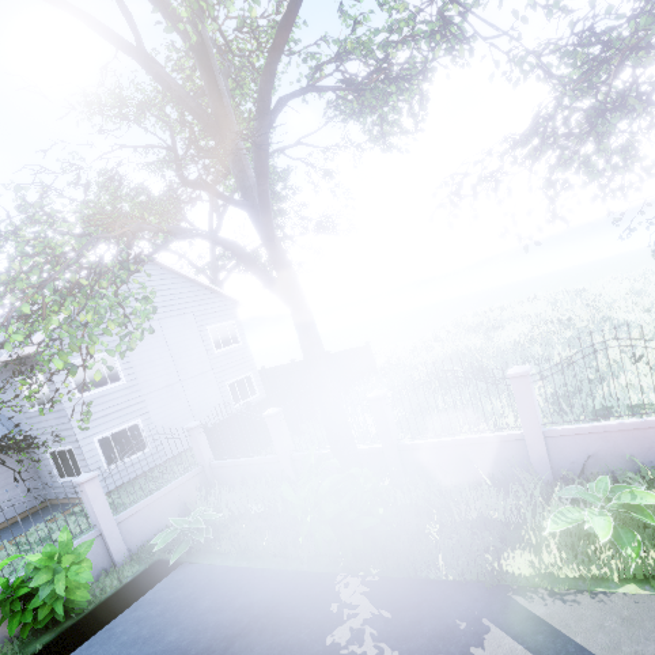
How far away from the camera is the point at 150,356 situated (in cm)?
1992

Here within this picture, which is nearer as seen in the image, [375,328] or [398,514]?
[398,514]

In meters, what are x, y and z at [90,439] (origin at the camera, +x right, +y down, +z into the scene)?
(-8.84, 4.31, 17.04)

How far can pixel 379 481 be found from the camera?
1040 cm

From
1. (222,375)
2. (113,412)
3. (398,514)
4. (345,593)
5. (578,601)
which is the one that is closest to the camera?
(578,601)

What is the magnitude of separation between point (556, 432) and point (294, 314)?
606 cm

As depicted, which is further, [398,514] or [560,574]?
[398,514]

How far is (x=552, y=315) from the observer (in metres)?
25.9

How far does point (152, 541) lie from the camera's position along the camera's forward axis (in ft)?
36.0

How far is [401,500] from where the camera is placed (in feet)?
31.2

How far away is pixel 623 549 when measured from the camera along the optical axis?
5.66 m

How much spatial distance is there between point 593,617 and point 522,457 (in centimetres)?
371

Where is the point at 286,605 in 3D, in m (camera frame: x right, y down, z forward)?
(-0.72, 4.94, 7.45)

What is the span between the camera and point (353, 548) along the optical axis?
7402 mm

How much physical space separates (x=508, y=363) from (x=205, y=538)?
12834 millimetres

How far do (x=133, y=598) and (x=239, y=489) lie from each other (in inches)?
158

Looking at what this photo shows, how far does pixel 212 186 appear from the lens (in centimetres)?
904

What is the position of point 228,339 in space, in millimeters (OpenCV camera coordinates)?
(-5166, 734, 23960)

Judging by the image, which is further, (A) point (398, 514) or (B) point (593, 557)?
(A) point (398, 514)

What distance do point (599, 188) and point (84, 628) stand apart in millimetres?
12368

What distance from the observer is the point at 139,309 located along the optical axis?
265 inches

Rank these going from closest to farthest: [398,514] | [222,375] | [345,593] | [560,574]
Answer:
1. [560,574]
2. [345,593]
3. [398,514]
4. [222,375]

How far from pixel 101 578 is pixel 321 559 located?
5.41 metres
